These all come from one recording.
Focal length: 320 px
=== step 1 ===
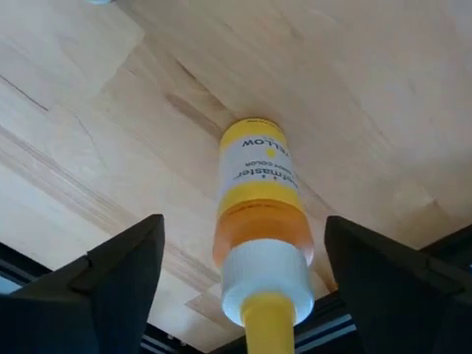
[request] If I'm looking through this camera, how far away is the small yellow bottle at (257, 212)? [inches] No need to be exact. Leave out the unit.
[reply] 4
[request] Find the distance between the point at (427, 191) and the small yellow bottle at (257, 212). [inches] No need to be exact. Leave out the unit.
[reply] 5
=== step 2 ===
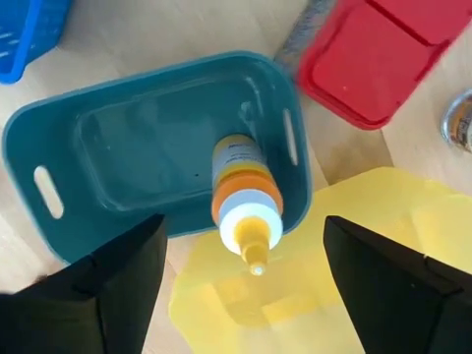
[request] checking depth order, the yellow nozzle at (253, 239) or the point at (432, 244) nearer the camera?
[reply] yellow nozzle at (253, 239)
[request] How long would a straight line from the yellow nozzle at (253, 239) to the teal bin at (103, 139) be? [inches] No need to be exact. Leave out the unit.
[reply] 6
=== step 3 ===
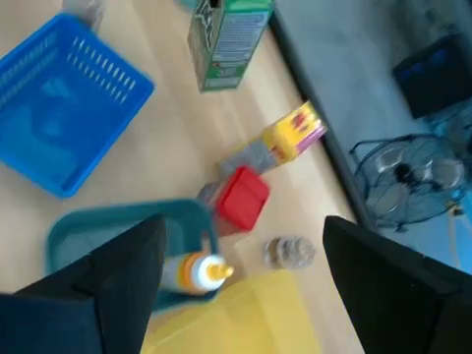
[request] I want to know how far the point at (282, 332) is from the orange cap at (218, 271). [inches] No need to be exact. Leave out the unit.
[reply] 8
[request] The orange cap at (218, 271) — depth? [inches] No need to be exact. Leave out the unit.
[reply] 10
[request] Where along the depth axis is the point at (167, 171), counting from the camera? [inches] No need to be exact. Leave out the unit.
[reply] 15
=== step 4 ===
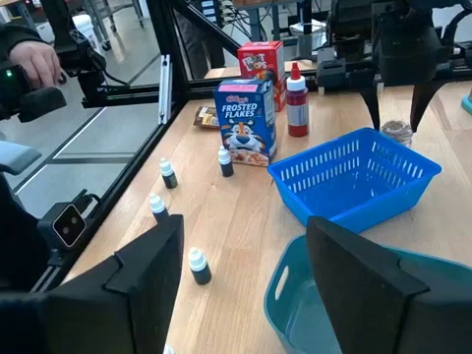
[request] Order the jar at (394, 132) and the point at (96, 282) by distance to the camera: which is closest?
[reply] point at (96, 282)
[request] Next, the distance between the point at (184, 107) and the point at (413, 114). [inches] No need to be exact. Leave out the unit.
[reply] 18
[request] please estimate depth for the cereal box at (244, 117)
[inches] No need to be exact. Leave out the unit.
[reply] 18
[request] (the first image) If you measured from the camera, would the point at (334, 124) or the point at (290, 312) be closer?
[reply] point at (290, 312)
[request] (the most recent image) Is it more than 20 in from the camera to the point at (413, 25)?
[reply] no
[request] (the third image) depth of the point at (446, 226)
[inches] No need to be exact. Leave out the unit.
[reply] 98
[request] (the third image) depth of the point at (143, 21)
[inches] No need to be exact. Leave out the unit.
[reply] 17
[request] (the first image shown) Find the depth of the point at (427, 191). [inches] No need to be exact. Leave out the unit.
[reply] 7
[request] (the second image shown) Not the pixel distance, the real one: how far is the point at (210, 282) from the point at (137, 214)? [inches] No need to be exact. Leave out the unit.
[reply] 3
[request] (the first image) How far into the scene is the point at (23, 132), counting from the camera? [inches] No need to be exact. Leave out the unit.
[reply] 7
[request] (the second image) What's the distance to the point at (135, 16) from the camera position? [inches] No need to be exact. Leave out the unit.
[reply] 8
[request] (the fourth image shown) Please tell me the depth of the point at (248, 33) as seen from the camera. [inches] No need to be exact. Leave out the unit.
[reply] 78
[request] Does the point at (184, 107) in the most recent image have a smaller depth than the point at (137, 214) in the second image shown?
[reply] no
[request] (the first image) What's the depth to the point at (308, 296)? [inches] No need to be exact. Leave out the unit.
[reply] 4
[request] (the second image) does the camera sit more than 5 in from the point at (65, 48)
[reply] yes
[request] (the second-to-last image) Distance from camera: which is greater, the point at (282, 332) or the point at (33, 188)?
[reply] point at (282, 332)
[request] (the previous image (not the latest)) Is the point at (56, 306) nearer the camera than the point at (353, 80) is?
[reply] yes
